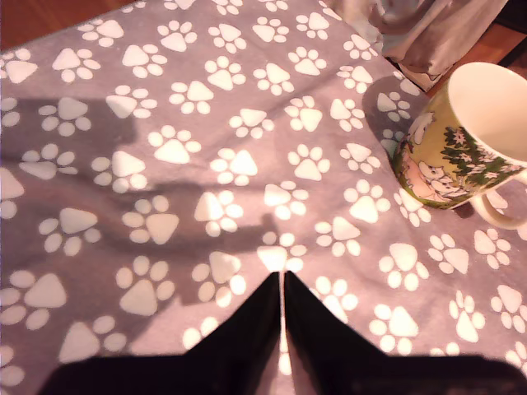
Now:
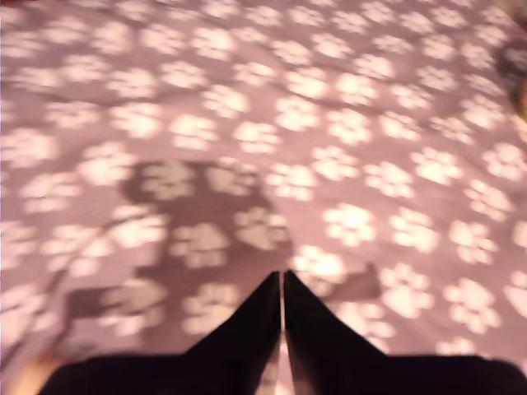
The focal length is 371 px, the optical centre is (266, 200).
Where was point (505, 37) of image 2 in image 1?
[369, 77]
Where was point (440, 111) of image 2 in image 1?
[321, 213]
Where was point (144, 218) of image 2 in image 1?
out of view
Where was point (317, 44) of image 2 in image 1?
[152, 148]
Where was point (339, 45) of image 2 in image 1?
[182, 143]
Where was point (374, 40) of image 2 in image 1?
[225, 123]
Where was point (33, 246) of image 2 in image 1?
out of view
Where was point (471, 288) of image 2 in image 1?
out of view
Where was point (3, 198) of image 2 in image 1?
out of view
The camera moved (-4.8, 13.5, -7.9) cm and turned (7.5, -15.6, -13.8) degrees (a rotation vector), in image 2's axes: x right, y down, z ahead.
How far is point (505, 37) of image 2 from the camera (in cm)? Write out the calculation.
In image 1: (369, 77)
Lens distortion: small
Corrected for the turn = (369, 77) rotated by (-7.5, 15.6, 13.8) degrees = (508, 160)
Disparity in y = 160 − 37 = 123 px
Pixels from centre = 160 − 200 = -40 px
Depth = (focal length × move down − pixels from centre × move ahead) ÷ disparity = (371 × 13.5 − (-40) × (-7.9)) ÷ 123 = (5008.5 − 316) ÷ 123 = 4692.5 ÷ 123 = 38.2 cm
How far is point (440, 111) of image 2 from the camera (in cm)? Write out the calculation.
In image 1: (321, 213)
Lens distortion: small
Corrected for the turn = (321, 213) rotated by (-7.5, 15.6, 13.8) degrees = (421, 292)
Disparity in y = 292 − 111 = 181 px
Pixels from centre = 292 − 200 = 92 px
Depth = (focal length × move down − pixels from centre × move ahead) ÷ disparity = (371 × 13.5 − 92 × (-7.9)) ÷ 181 = (5008.5 − (-726.8)) ÷ 181 = 5735.3 ÷ 181 = 31.7 cm
